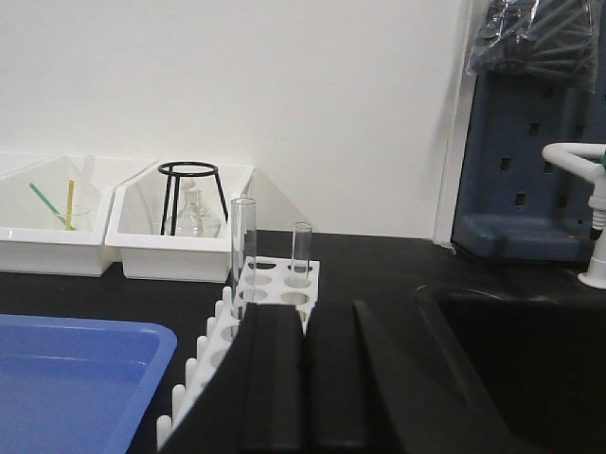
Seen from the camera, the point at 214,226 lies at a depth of 68.5 centimetres.
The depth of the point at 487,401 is 41.4 centimetres.
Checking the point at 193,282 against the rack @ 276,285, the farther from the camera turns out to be the point at 193,282.
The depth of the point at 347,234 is 81.1 centimetres.
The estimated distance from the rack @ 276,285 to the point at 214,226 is 31.6 centimetres.
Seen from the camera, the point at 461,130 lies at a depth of 74.4 centimetres.
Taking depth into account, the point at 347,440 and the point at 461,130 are 73.6 centimetres apart.
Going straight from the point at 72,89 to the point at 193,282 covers 38.5 centimetres.
